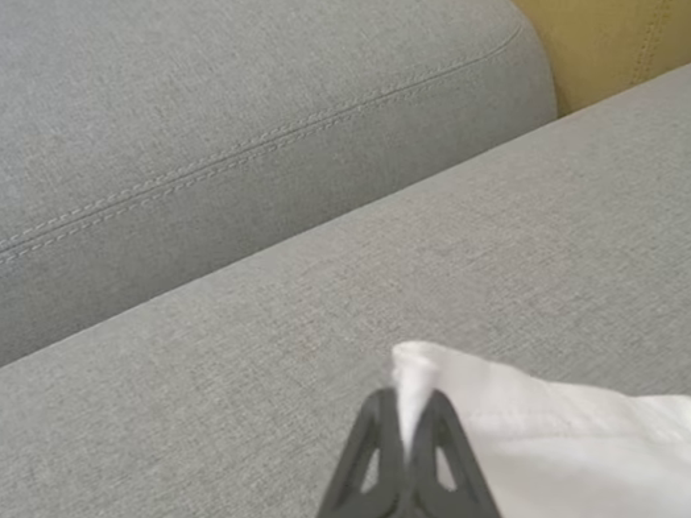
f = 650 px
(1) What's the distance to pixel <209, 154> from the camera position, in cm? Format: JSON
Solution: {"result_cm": 38.0}
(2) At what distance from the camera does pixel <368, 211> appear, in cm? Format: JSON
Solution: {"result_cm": 30.7}
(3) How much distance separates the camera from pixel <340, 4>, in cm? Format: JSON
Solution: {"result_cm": 45.7}
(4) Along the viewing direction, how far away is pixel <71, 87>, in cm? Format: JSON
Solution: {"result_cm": 39.0}
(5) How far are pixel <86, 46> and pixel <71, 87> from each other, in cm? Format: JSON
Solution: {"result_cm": 3.7}
